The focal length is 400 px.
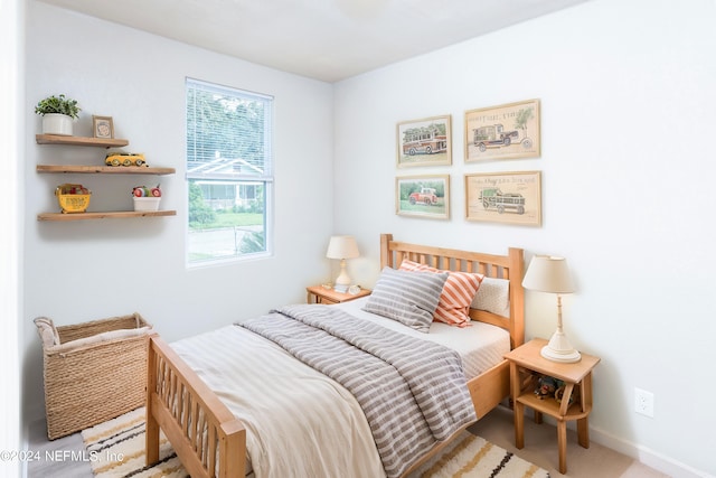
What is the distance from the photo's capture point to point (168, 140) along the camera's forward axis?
3.02 metres

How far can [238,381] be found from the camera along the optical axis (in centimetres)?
187

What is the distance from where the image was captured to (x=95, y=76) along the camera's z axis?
2.68m

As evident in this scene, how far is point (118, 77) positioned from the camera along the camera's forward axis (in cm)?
276

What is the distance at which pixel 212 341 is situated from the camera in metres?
2.33

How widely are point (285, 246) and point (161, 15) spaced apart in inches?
80.8

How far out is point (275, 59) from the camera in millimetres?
3389

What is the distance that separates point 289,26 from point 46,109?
1.58 m

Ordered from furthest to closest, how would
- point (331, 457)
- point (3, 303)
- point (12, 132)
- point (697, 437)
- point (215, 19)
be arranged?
point (215, 19), point (697, 437), point (331, 457), point (12, 132), point (3, 303)

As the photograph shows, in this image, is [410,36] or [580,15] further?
[410,36]

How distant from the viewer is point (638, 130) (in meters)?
2.19

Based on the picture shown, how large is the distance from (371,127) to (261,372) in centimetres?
252

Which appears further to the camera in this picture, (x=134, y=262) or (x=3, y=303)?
(x=134, y=262)

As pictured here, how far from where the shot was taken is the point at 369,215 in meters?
3.80

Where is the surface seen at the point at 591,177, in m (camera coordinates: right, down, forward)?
(1.39, -0.37, 2.38)

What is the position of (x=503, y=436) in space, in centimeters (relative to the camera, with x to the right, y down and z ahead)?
(91, 123, 249)

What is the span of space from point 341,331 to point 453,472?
95cm

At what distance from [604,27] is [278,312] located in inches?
106

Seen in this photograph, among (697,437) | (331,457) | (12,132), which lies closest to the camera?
(12,132)

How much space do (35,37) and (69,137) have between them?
2.14 feet

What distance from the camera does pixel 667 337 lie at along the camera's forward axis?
7.02 ft

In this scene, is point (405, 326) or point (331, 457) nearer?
point (331, 457)

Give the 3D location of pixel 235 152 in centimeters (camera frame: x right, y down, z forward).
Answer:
(-107, -75, 349)
